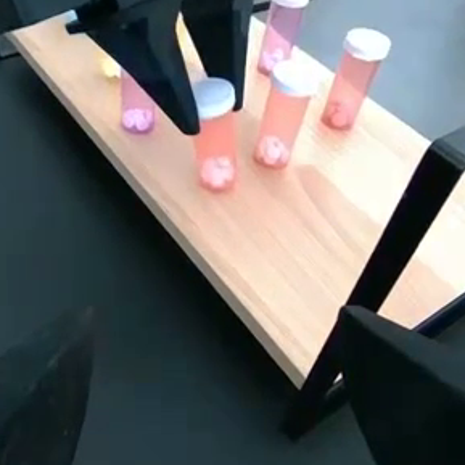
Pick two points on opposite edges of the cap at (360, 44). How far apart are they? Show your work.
Real size ≈ 2.9 cm
Endpoints: (345, 44), (390, 44)
Size in the image = 390 − 345 = 45 px
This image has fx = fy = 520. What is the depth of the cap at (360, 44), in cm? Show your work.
Depth = focal length × real size / size in the image = 520 × 2.9 / 45 = 33.5 cm
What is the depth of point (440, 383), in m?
0.07
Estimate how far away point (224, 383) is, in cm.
27.8
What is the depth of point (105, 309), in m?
0.30
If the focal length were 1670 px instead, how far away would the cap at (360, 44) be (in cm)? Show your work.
Depth = focal length × real size / size in the image = 1670 × 2.9 / 45 = 107.6 cm
